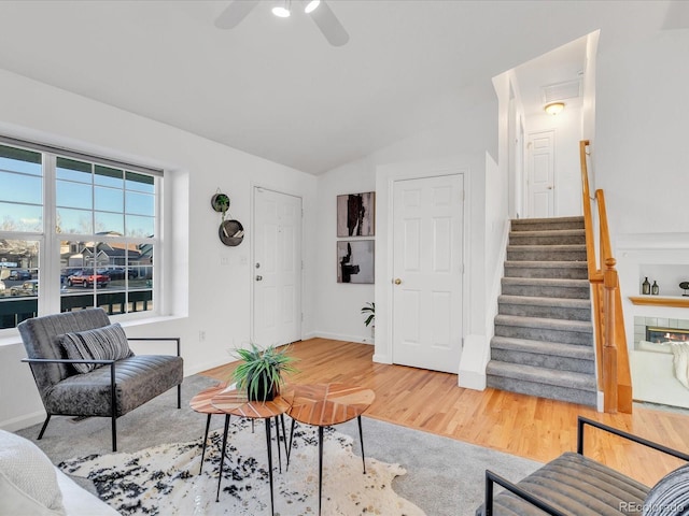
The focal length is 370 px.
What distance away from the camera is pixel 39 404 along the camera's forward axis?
2.63 meters

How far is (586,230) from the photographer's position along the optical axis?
4027mm

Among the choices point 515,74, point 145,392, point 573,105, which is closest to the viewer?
point 145,392

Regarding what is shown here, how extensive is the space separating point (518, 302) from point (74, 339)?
388cm

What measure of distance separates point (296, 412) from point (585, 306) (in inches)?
123

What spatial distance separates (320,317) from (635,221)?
3957 mm

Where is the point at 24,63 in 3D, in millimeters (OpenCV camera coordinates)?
(-2073, -1258, 2393)

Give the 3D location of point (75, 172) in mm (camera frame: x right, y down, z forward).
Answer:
(-2215, -706, 3049)

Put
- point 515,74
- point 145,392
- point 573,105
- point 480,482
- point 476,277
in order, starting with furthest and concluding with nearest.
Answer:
1. point 573,105
2. point 515,74
3. point 476,277
4. point 145,392
5. point 480,482

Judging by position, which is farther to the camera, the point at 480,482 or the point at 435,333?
the point at 435,333

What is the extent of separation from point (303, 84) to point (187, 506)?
3088 mm

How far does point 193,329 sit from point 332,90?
266 cm

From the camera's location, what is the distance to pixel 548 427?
2584mm

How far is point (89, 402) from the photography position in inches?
85.9

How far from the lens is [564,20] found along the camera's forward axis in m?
2.98

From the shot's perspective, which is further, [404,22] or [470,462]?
[404,22]

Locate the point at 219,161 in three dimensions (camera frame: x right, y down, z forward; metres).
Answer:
(-1.34, -1.03, 3.94)

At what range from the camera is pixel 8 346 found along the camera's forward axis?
2477 millimetres

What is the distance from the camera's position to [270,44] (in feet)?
8.84

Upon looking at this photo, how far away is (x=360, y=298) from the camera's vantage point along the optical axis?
504 centimetres

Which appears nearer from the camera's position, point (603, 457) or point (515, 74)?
point (603, 457)

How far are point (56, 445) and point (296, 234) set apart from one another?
3.37 meters

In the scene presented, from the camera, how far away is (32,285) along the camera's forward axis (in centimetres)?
280
